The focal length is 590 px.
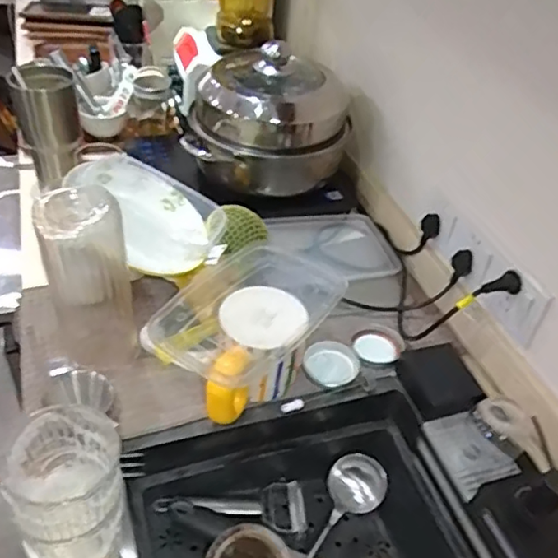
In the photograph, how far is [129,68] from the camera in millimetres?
1087

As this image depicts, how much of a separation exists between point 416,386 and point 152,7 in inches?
33.15

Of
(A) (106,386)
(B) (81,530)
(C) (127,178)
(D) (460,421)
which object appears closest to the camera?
(B) (81,530)

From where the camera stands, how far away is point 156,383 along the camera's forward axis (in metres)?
0.695

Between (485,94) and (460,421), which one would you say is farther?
(485,94)

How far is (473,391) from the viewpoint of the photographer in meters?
0.675

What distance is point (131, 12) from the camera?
1.083 meters

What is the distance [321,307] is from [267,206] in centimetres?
33.1

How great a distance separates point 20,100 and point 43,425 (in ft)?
1.892

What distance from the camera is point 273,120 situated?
874 mm

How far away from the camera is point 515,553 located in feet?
1.906

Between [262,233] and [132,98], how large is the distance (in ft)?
1.496

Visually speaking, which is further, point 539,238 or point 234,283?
point 539,238

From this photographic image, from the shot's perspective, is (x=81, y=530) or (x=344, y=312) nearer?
(x=81, y=530)

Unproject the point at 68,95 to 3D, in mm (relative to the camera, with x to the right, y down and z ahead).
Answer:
(-308, -268, 869)

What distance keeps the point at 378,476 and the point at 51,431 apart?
0.430 metres

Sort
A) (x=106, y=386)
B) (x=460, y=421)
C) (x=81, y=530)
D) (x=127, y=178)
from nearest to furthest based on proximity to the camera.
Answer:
(x=81, y=530) → (x=106, y=386) → (x=460, y=421) → (x=127, y=178)

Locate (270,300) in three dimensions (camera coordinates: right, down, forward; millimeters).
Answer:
(-10, 24, 657)

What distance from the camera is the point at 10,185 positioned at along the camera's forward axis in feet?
3.595

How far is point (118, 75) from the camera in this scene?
3.675ft

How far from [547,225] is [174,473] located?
0.631 m

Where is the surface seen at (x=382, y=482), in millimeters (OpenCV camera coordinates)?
(128, 253, 734)

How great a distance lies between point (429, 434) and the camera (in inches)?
26.54
